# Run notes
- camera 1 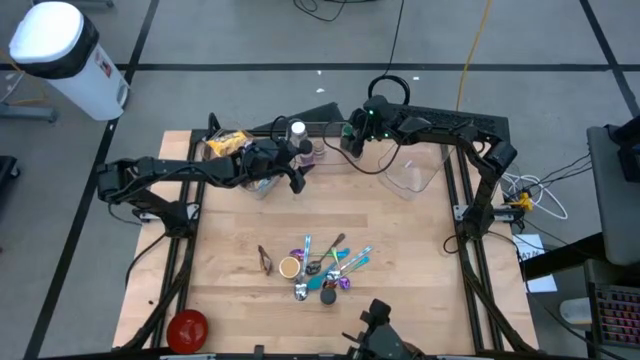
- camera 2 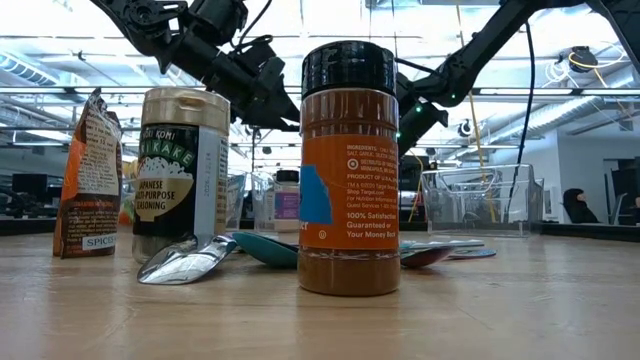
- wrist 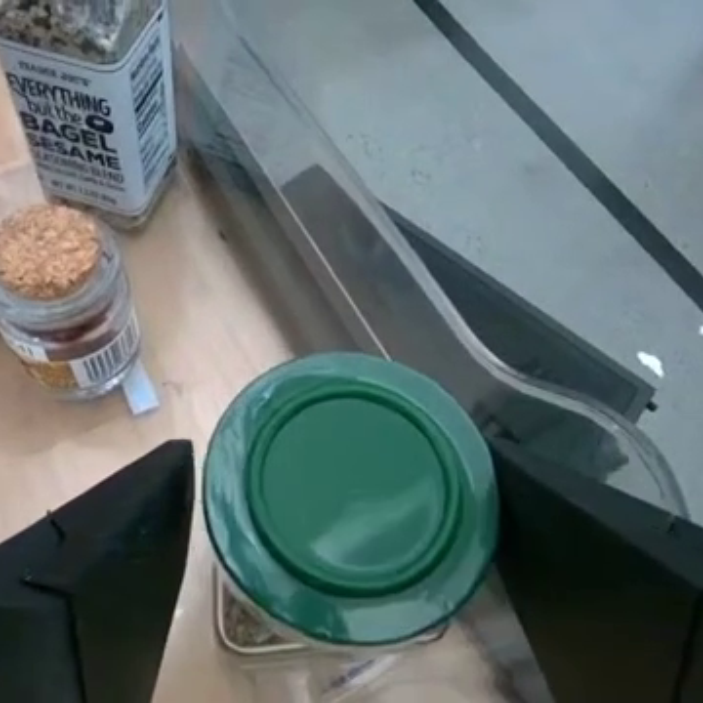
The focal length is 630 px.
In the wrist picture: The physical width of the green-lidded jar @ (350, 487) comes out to 4.2 cm.
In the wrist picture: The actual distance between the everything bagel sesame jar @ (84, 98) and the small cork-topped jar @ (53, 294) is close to 6.3 cm.
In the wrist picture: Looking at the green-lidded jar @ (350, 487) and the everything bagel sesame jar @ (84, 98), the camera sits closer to the green-lidded jar.
